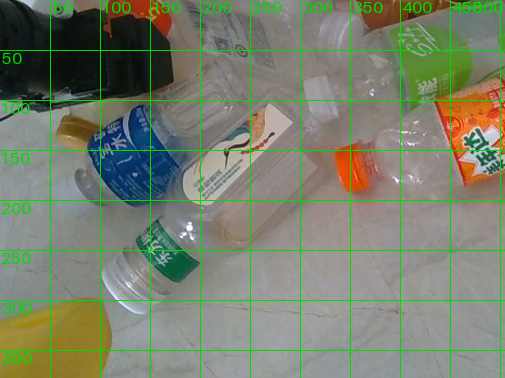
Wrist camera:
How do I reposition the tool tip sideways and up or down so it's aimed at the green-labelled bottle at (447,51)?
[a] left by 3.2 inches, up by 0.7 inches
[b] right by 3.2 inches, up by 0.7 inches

b

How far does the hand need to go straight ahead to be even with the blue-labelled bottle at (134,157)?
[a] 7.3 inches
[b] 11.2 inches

a

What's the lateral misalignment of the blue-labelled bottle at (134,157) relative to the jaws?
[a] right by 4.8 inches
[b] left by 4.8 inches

b

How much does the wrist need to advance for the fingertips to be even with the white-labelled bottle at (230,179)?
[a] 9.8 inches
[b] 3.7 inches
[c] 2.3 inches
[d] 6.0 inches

d

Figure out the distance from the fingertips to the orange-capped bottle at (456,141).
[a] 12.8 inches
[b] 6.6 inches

b

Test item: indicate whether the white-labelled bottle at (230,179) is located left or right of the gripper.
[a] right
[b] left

b

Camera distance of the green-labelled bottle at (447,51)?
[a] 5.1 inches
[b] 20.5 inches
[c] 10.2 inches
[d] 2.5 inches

c

